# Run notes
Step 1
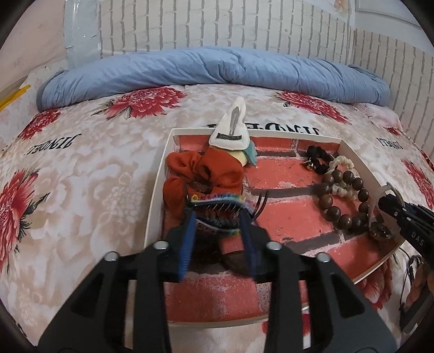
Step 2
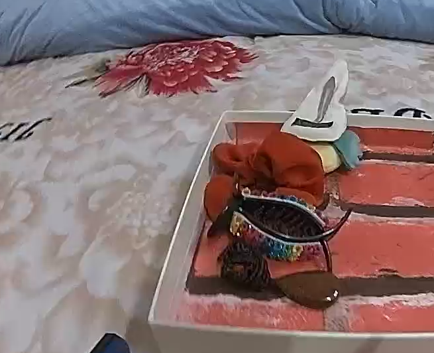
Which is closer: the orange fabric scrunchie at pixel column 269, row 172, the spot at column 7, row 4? the orange fabric scrunchie at pixel column 269, row 172
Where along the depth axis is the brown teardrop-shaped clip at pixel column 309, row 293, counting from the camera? 225 mm
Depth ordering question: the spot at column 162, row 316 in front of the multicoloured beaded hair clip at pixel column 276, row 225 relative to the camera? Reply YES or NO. YES
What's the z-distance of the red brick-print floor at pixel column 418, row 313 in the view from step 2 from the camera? 208 mm
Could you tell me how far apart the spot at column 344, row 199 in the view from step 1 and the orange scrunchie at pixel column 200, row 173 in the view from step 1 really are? 211 mm
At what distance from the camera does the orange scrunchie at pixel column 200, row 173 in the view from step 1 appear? 166 mm
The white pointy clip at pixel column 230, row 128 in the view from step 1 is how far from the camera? 237 mm
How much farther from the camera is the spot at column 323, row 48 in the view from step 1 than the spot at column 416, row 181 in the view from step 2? 453 mm
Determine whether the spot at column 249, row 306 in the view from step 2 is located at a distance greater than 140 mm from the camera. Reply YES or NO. YES
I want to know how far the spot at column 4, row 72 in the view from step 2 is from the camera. 805 mm
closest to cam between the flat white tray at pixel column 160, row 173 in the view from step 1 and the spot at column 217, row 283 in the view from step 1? the spot at column 217, row 283 in the view from step 1
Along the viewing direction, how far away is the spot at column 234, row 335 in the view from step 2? 180 mm
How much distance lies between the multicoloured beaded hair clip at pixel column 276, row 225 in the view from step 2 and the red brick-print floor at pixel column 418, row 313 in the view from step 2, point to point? 102 mm
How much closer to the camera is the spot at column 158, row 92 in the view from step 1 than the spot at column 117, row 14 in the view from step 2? 271 mm
